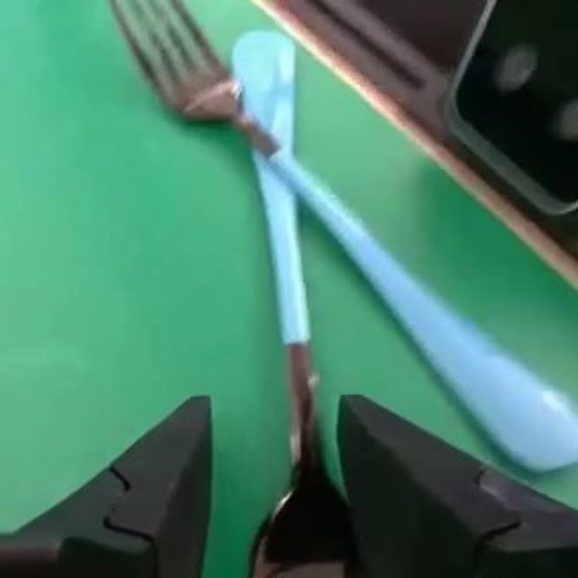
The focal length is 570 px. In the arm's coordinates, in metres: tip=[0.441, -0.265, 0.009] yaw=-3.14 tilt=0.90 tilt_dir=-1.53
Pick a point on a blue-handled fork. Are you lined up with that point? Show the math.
Blue-handled fork: at (275, 247)
Where the gripper would land, going straight down: (276, 422)
Gap right in the picture ≈ 0.002 m
Gap up in the picture ≈ 0.038 m
Picture right, in the arm's axes = (cos(yaw), sin(yaw)) = (cos(-3.14), sin(-3.14)) = (-1.000, -0.002)
Picture up, in the arm's axes = (-sin(yaw), cos(yaw)) = (0.002, -1.000)
Move = gap right · picture right + gap up · picture up = 0.002 · (-1.000, -0.002) + 0.038 · (0.002, -1.000) = (-0.002, -0.038) m
Target = tip + move = (0.441, -0.265) + (-0.002, -0.038) = (0.439, -0.303) m
Distance to move = √((-0.002)² + (-0.038)²) = 0.038 m
Lined up (within 0.02 m)? 0.038 ≥ 0.02, so no
